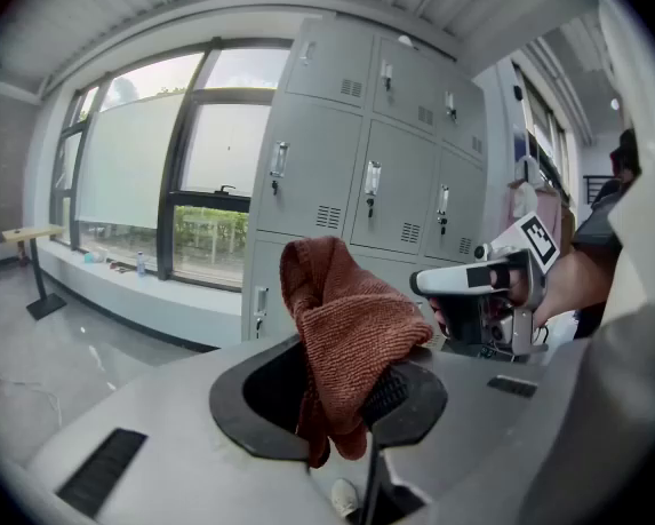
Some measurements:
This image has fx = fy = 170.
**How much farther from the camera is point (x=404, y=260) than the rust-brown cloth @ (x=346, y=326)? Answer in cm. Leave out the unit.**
49.5

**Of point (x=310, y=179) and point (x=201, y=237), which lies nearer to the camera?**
point (x=310, y=179)

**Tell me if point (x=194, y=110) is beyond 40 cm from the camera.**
yes

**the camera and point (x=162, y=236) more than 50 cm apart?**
yes

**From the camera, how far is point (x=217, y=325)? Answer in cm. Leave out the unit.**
95.1

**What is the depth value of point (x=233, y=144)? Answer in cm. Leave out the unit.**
96.4

